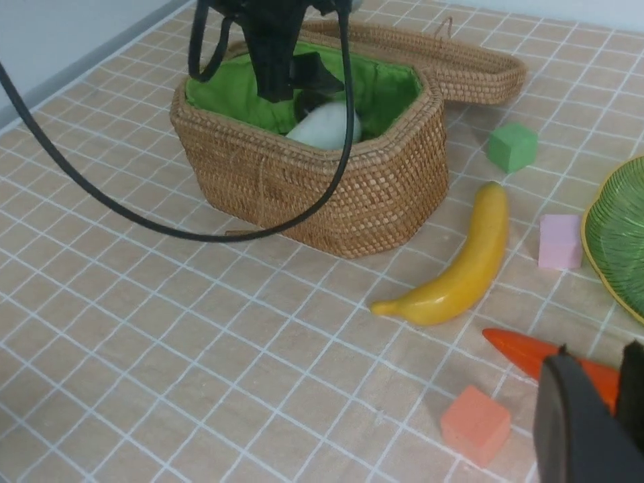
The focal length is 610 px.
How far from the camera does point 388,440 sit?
0.46 metres

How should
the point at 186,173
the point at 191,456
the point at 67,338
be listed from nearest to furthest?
the point at 191,456 → the point at 67,338 → the point at 186,173

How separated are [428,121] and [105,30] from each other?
71.0 centimetres

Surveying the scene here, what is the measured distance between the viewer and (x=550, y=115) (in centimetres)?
69.2

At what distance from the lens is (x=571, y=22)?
822 millimetres

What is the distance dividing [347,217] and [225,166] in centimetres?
13.9

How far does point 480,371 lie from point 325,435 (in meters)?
0.13

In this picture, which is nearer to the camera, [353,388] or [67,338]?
[353,388]

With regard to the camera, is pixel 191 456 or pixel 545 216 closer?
pixel 191 456

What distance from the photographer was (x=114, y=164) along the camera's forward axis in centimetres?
79.3

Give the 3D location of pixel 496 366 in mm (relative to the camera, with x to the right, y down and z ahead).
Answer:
(141, 101, 484)

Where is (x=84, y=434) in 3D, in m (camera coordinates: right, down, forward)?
(-0.199, 0.162, 0.524)

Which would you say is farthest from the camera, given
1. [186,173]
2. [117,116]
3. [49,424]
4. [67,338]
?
[117,116]

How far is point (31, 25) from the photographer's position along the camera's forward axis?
928 mm

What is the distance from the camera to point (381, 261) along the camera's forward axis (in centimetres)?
58.8

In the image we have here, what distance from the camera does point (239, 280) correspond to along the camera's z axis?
24.01 inches

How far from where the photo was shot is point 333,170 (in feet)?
1.64

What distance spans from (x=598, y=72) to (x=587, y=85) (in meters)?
0.03

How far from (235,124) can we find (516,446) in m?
0.36

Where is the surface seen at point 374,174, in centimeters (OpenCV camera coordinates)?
(4.4, -5.6, 50.5)

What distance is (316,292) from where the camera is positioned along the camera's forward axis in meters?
0.58

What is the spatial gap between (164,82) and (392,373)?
612 millimetres

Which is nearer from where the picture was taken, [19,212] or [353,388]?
[353,388]
